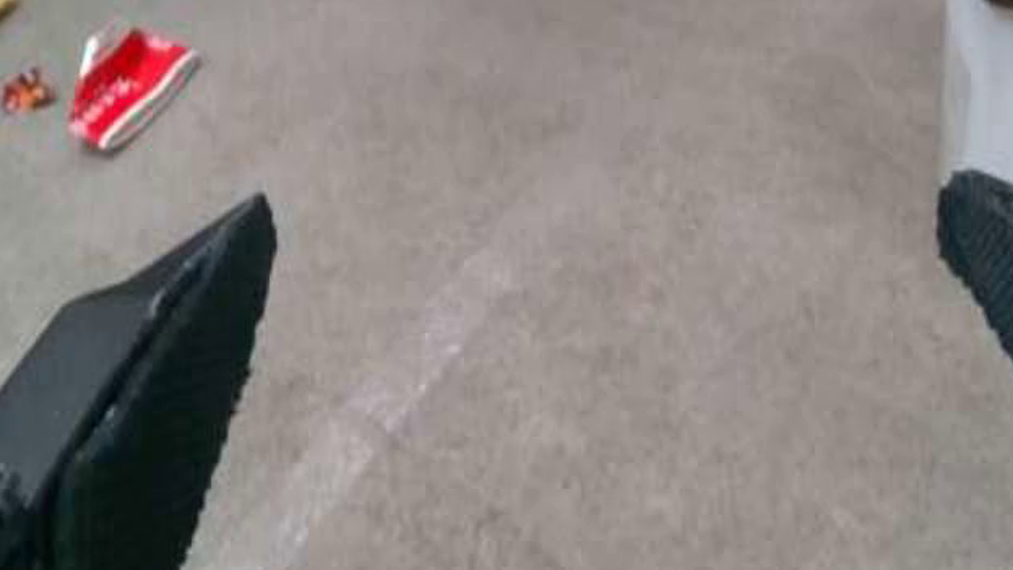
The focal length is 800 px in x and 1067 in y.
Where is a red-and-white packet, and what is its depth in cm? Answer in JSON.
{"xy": [133, 72], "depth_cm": 85.5}
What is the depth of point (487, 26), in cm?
83.5
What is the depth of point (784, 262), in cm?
51.2
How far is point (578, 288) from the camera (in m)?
0.53
